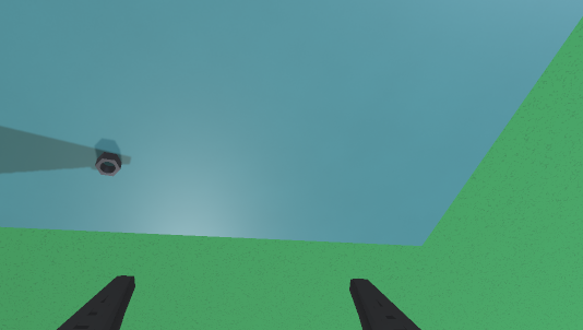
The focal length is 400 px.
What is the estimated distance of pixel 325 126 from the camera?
0.190 metres

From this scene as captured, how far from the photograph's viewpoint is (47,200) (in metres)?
0.186

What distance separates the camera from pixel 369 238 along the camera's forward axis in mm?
251

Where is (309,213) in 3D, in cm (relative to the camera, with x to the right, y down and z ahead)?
(0.9, 2.7, 22.7)

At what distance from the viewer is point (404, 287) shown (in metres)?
0.299

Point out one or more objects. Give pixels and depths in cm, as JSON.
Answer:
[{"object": "nut", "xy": [106, 168], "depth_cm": 17.8}]

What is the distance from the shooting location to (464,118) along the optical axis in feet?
0.665

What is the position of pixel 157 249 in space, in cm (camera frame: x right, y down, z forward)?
(-7.8, 4.9, 22.7)

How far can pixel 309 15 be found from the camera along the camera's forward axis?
0.154m

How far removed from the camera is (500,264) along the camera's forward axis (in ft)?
0.985

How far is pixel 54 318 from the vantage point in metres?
0.252

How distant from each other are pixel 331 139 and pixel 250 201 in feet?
0.177
